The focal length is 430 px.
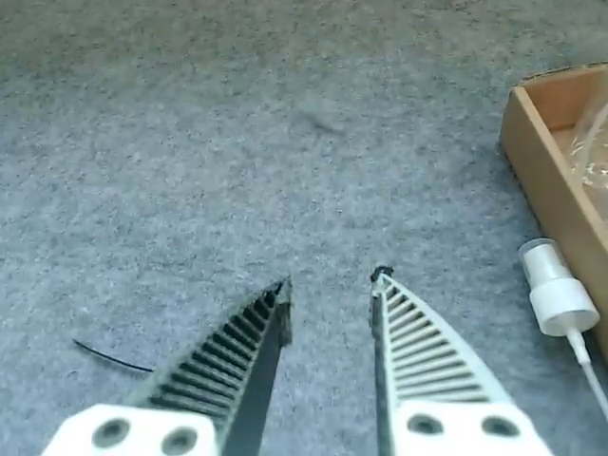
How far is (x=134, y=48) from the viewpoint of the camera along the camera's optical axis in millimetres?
356

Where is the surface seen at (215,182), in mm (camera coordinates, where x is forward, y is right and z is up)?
(271, -56, 28)

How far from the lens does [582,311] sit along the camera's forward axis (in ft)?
0.575

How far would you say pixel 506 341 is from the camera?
197 mm

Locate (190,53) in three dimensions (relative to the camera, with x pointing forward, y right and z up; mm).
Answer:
(341, -90, 137)

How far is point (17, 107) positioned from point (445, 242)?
338 mm

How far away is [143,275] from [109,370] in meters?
0.052

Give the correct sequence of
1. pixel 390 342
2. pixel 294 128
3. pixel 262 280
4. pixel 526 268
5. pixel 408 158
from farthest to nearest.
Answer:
pixel 294 128 > pixel 408 158 > pixel 262 280 > pixel 526 268 > pixel 390 342

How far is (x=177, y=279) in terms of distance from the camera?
240 mm

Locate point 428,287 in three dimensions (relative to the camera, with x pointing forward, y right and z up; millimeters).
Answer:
(216, 63, -30)

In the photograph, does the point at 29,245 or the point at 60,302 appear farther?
the point at 29,245

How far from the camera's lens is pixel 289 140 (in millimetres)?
280

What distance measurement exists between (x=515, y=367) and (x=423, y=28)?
0.790 feet

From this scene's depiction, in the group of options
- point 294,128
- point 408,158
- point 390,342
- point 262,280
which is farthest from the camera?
point 294,128

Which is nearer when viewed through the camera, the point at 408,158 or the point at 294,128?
the point at 408,158

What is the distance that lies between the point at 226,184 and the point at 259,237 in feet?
0.152

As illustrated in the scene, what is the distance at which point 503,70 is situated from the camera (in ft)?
0.923

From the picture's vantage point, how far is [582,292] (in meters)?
0.181

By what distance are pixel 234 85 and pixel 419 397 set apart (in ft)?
0.909

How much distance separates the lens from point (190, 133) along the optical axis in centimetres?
29.7

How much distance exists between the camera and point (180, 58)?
340mm

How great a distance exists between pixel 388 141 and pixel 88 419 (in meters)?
0.228
